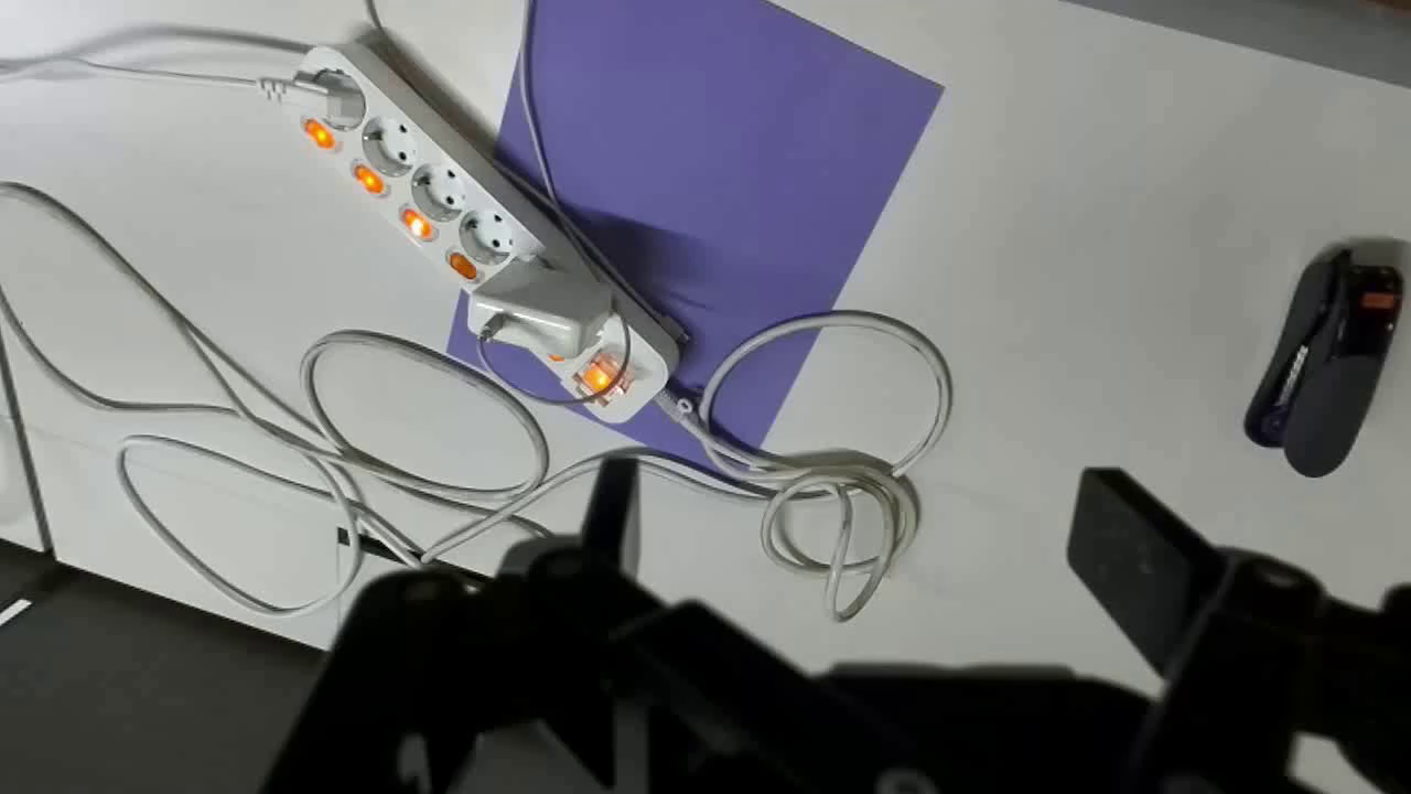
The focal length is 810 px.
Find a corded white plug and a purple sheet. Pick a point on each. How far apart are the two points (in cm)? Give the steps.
Corded white plug: at (321, 100), depth ≈ 51.1 cm
Purple sheet: at (728, 165), depth ≈ 53.7 cm
Difference across the image ≈ 26.0 cm
Depth difference = 53.7 - 51.1 = 2.6 cm
Total distance = √(difference across the image² + depth difference²) = √(26.0² + 2.6²) = 26.1 cm
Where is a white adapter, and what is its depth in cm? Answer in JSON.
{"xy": [546, 303], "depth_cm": 49.6}
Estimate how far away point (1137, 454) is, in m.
0.574
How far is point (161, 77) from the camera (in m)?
0.591
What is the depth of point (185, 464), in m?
0.767
